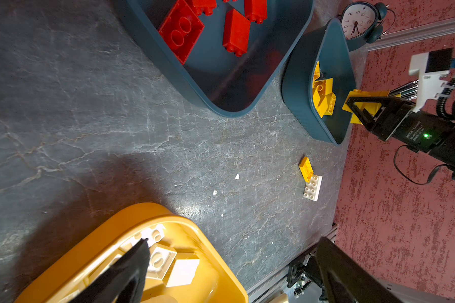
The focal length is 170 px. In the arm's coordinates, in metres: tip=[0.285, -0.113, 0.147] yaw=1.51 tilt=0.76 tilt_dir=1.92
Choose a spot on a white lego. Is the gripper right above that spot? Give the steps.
White lego: pixel (311, 190)
Where the gripper would land: (152, 179)
Offset right in the image ≈ 0.386 m
Offset up in the image ≈ -0.115 m
Image right, in the arm's axes = (cos(yaw), sin(yaw)) = (cos(1.51), sin(1.51)) = (0.061, 0.998)
Image up, in the arm's axes = (-sin(yaw), cos(yaw)) = (-0.998, 0.061)
Move = offset right × image right + offset up × image up = 0.386 × (0.061, 0.998) + (-0.115) × (-0.998, 0.061) = (0.138, 0.378) m
New position = tip + move = (0.285, -0.113) + (0.138, 0.378) = (0.423, 0.265) m
Length of the move = √(0.138² + 0.378²) = 0.402 m
Lined up (within 0.02 m)? 0.402 ≥ 0.02, so no
